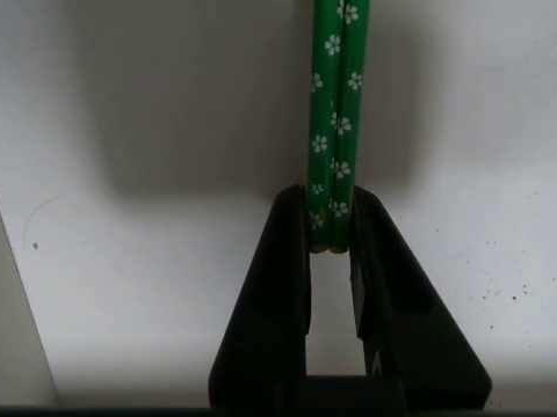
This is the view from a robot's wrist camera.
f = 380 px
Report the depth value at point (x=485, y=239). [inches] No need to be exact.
6 in.
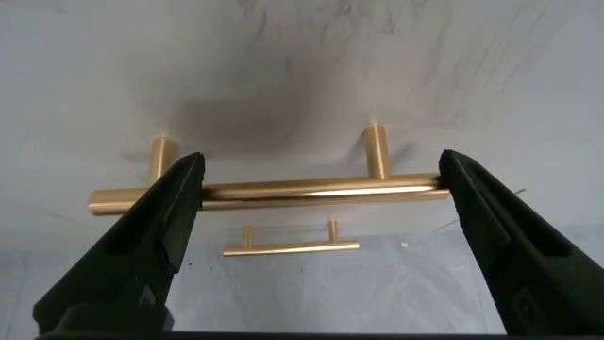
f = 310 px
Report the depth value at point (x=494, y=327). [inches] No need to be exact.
19 in.
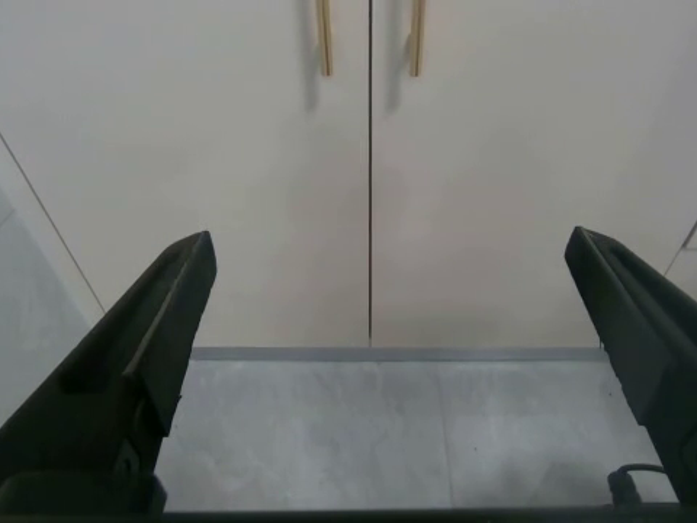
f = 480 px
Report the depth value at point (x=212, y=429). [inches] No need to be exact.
30 in.
